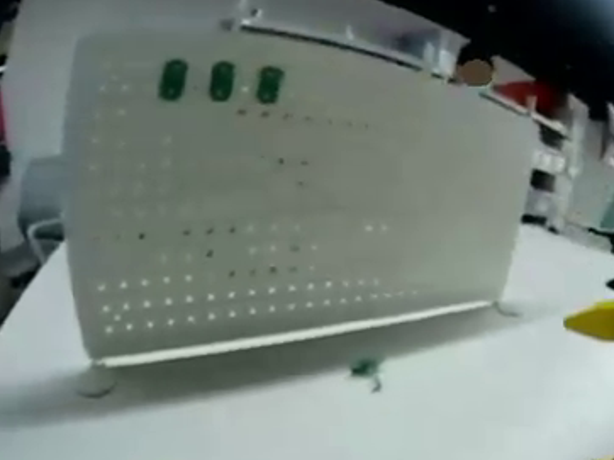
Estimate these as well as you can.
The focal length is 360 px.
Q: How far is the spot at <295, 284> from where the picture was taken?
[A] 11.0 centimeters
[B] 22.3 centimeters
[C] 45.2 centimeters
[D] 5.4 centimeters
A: C
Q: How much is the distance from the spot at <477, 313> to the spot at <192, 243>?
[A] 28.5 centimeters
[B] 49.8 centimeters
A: B
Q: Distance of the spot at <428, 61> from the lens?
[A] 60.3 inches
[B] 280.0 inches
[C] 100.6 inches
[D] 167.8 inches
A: C
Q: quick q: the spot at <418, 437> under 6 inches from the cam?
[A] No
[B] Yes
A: A
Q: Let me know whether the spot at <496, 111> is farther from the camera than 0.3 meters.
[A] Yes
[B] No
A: A
